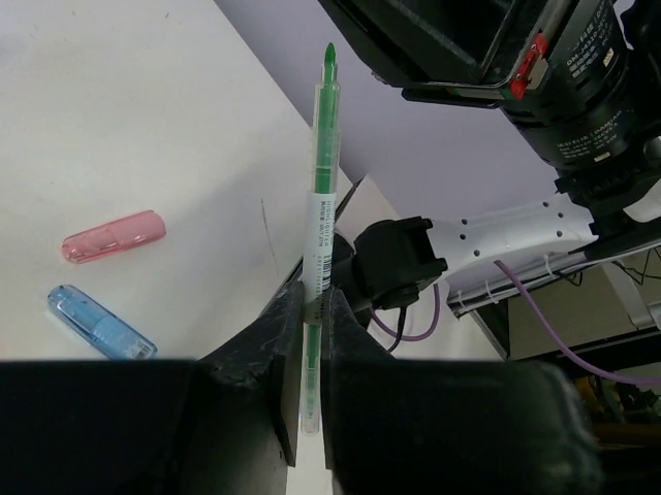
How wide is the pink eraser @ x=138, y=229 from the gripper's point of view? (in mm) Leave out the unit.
24
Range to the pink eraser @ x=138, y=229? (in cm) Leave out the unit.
33.9
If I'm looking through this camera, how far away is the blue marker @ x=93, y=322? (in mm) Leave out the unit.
283
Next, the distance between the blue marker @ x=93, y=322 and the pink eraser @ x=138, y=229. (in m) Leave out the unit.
0.089
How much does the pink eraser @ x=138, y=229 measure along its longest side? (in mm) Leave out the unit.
83
